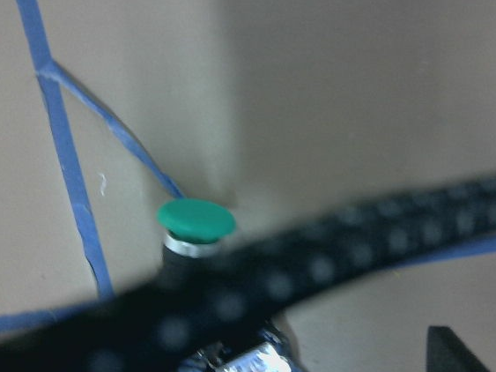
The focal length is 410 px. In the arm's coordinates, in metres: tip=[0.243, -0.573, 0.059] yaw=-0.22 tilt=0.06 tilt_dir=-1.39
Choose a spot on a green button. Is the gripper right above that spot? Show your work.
Green button: pixel (196, 220)
Where the gripper would land: (286, 273)
Gap right in the picture ≈ -0.043 m
Gap up in the picture ≈ 0.038 m
Picture right, in the arm's axes = (cos(yaw), sin(yaw)) = (cos(-0.22), sin(-0.22)) = (0.976, -0.218)
Picture up, in the arm's axes = (-sin(yaw), cos(yaw)) = (0.218, 0.976)
Move = gap right × picture right + gap up × picture up = -0.043 × (0.976, -0.218) + 0.038 × (0.218, 0.976) = (-0.034, 0.046) m
New position = tip + move = (0.243, -0.573) + (-0.034, 0.046) = (0.209, -0.527) m
Distance to move = √((-0.034)² + 0.046²) = 0.057 m
Lined up (within 0.02 m)? 0.057 ≥ 0.02, so no
